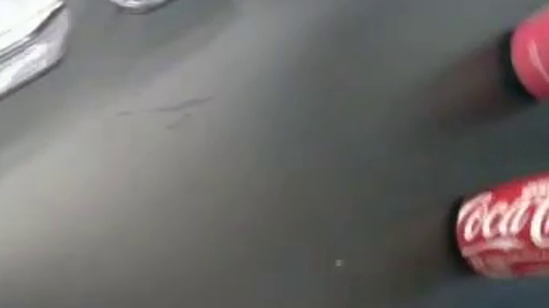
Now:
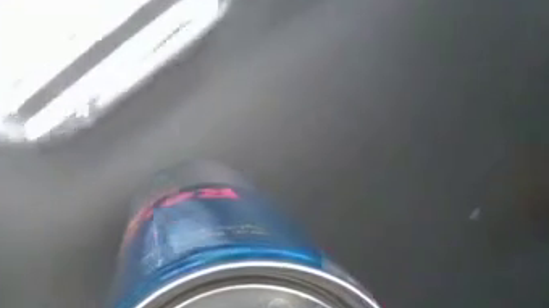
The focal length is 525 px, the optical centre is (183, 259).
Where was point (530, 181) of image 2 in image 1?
[387, 233]
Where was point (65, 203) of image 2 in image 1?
out of view
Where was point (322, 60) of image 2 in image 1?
[178, 104]
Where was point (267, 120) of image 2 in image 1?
[121, 163]
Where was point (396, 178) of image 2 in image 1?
[259, 228]
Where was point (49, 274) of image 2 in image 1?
out of view
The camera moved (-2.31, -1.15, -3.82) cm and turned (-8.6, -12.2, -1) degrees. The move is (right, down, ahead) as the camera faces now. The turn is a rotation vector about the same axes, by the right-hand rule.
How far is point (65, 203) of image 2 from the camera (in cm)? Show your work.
Same point in image 1: out of view, so can't triangulate
Estimated depth: about 31.3 cm
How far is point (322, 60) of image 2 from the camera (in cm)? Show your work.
Same point in image 1: (178, 104)
Lens distortion: small
Corrected for the turn = (178, 104) rotated by (8.6, 12.2, 1) degrees = (298, 10)
Parallax in y = 10 - 60 = -50 px
Pixels from centre = 10 - 259 = -249 px
Depth = (focal length * move down - pixels from centre * move ahead) / parallax = (525 * (-1.15) - (-249) * (-3.82)) / (-50) = (-603.75 - 951.18) / (-50) = -1554.93 / (-50) = 31.1 cm
